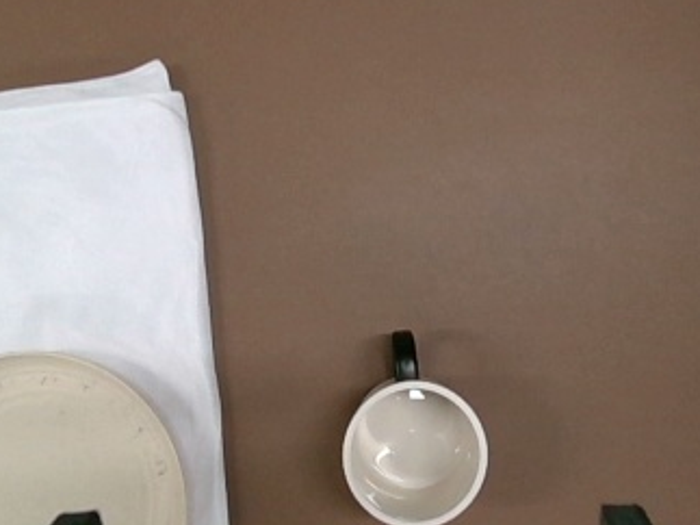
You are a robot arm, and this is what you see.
Distance, the spot at pixel x=521, y=335 to the mug at x=415, y=454?
1: 10 in
2: 5 in
2
Work out how far the spot at pixel x=308, y=248 is from the camera's viewpoint.
1: 3 in
2: 25 in
3: 12 in
4: 6 in
2
What distance separates the spot at pixel x=248, y=465 from the camera?
1: 14 in
2: 25 in
2
what is distance of the spot at pixel x=670, y=330 to the camera
1: 25 in
2: 12 in
1
Checking: how far is the spot at pixel x=284, y=59 from my camera right now?
1: 50 in
2: 13 in
3: 26 in
3
